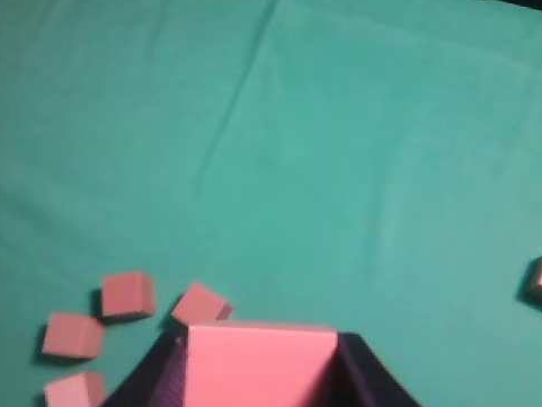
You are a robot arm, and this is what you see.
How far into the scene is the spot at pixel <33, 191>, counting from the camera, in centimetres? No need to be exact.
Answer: 50cm
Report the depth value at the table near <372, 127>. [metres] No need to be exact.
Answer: 0.47m
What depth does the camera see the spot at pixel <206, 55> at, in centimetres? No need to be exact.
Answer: 52cm
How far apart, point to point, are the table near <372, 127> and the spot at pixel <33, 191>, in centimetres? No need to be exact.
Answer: 31cm
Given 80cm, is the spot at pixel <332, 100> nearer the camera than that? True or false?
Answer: true
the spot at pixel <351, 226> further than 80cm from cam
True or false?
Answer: false
